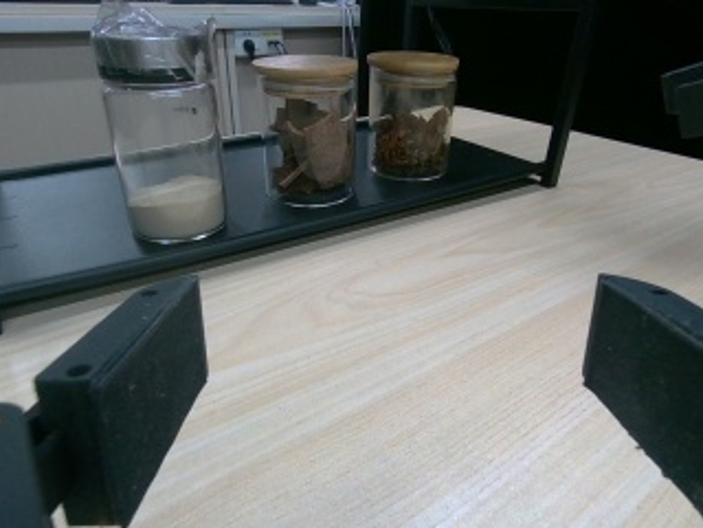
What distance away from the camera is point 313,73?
277 mm

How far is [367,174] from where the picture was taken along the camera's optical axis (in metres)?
0.383

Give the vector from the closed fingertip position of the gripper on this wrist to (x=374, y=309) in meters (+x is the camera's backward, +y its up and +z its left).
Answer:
(-0.121, -0.015, -0.001)

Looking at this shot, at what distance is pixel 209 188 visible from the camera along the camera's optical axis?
0.875ft

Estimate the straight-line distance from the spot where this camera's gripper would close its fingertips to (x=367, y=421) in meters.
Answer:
0.077

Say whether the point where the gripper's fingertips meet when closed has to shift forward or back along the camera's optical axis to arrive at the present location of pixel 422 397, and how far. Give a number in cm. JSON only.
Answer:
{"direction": "forward", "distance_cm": 6.9}

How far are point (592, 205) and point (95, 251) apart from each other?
1.116ft

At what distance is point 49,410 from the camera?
6.5 centimetres

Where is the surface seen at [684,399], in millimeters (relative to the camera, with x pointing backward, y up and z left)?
(-67, -19, -48)

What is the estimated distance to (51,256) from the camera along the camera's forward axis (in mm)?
257

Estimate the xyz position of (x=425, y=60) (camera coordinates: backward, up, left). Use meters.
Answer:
(-0.336, 0.144, -0.052)

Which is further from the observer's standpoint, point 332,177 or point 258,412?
point 332,177

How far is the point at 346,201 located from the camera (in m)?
0.334

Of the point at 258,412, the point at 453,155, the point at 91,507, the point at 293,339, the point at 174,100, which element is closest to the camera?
the point at 91,507

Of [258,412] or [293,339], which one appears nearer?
[258,412]

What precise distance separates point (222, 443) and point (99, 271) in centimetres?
12.0

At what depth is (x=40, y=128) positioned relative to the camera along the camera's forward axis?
1387mm

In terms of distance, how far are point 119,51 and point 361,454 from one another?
205mm

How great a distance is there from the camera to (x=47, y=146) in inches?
55.68

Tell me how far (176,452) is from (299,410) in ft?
0.143

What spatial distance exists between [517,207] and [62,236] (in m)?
0.301

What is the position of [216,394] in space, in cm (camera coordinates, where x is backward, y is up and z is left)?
(-18.2, -5.0, 5.1)

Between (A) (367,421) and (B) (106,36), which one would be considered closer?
(A) (367,421)

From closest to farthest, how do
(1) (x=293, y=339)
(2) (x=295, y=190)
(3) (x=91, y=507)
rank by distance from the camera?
(3) (x=91, y=507), (1) (x=293, y=339), (2) (x=295, y=190)

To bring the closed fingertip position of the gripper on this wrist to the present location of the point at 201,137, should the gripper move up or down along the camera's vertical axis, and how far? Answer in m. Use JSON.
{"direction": "up", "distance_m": 0.074}

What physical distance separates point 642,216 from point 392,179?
185 mm

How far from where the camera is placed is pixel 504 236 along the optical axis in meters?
0.309
